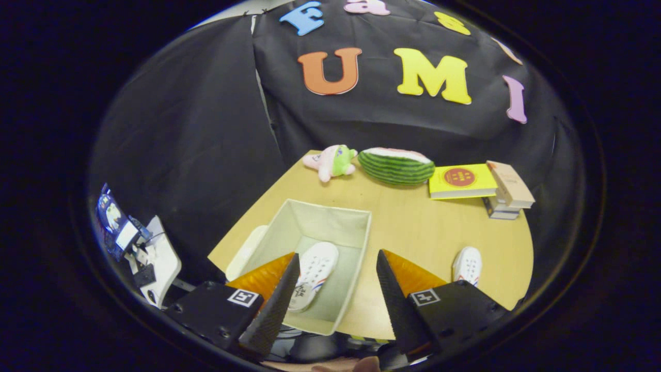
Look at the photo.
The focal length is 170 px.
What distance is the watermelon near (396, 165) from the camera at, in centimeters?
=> 54.8 cm
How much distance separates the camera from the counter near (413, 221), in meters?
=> 0.471 m
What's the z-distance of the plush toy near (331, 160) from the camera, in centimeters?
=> 64.4 cm
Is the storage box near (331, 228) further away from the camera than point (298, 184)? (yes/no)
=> no
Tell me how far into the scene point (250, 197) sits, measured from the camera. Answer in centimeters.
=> 101.5 cm
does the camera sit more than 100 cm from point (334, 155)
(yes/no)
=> no
